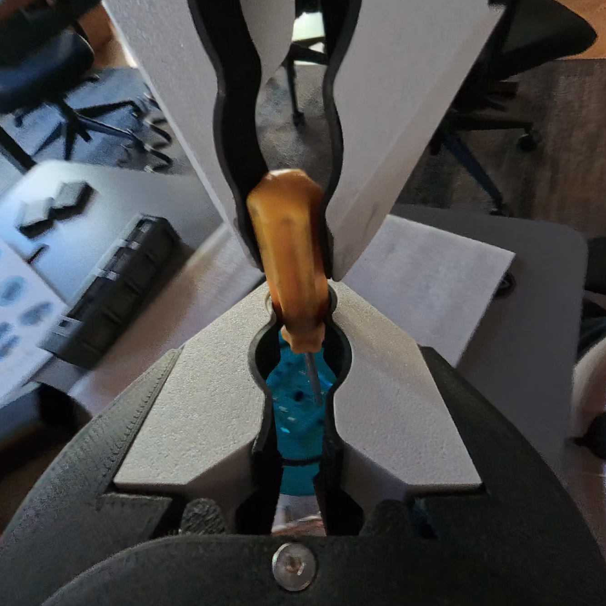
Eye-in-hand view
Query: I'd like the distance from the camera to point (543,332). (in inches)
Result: 11 in.
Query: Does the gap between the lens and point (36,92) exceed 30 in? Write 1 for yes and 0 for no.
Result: 1
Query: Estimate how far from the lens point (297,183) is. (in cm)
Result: It's 8 cm away.
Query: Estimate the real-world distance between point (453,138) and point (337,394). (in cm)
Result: ~134 cm
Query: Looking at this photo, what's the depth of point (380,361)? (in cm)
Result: Close to 9 cm.
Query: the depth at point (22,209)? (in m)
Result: I'd estimate 0.52 m.
